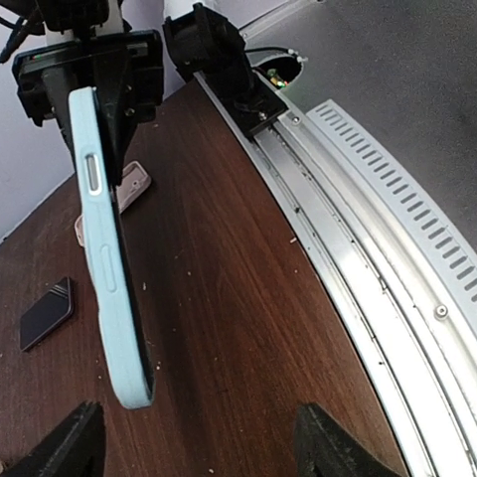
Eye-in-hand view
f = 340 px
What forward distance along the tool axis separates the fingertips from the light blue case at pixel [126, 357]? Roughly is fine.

1 inch

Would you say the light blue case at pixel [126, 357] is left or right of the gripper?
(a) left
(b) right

a

